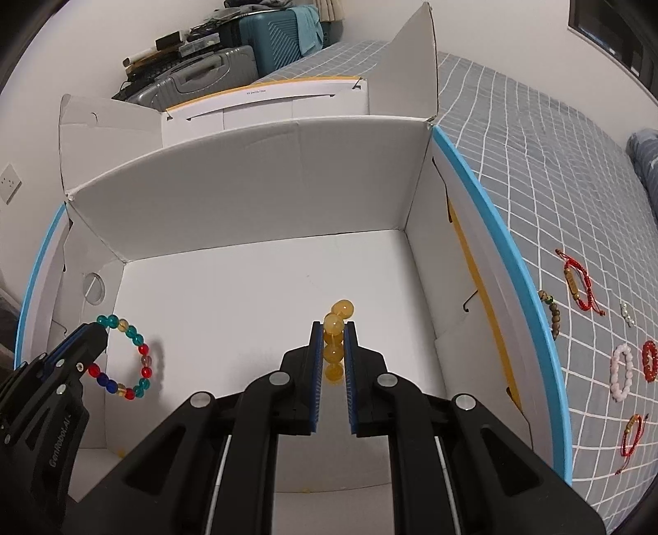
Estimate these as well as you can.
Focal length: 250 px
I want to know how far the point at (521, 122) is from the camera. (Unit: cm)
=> 48.8 cm
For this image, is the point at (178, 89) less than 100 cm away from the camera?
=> Yep
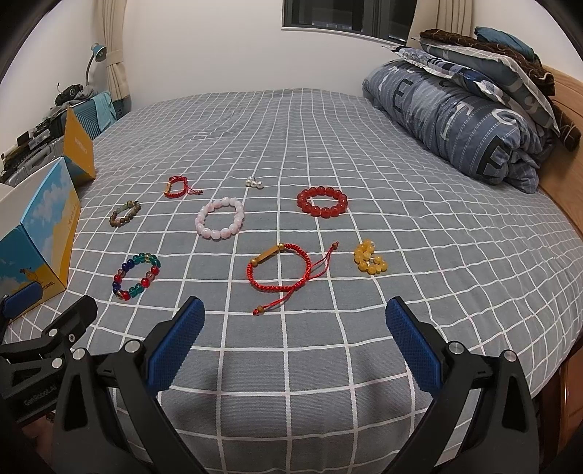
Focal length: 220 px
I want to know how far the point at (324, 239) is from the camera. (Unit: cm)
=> 26.7 cm
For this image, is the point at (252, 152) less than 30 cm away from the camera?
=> Nope
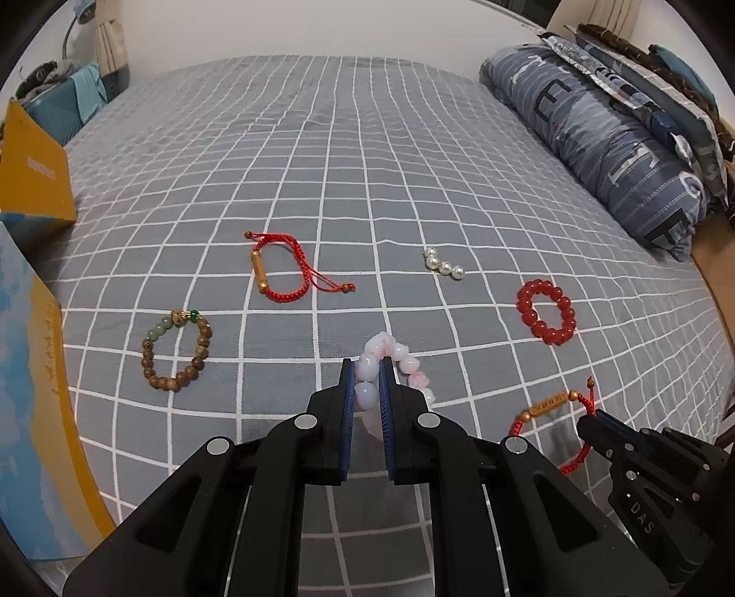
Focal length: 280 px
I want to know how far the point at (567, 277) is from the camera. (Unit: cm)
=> 27.2 cm
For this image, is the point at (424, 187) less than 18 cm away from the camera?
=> Nope
